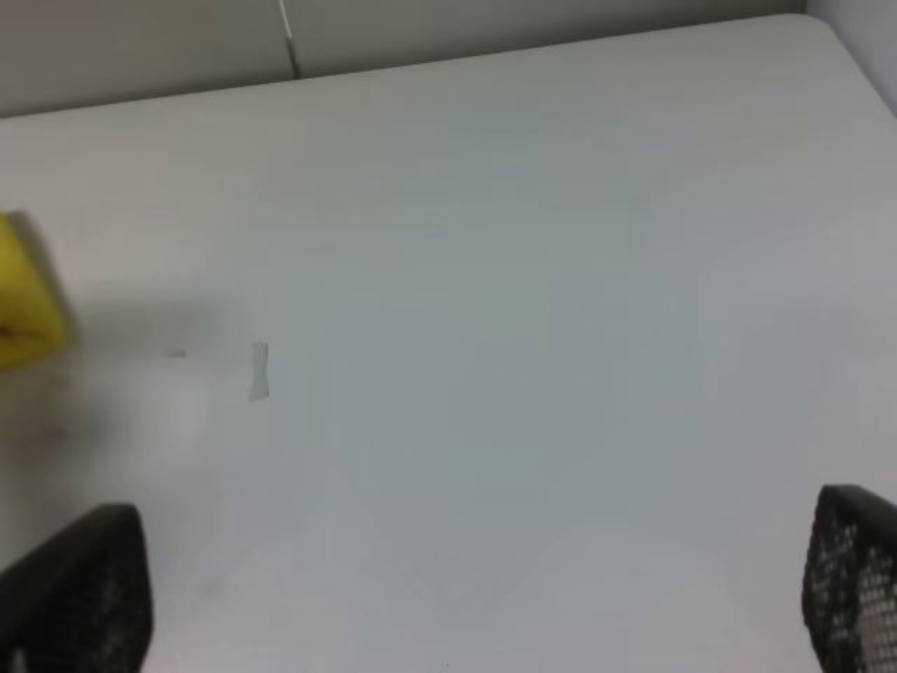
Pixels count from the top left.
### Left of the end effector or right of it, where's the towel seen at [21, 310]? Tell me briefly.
Hmm, left.

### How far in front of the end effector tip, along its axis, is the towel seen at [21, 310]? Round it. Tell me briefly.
Close to 35 centimeters.

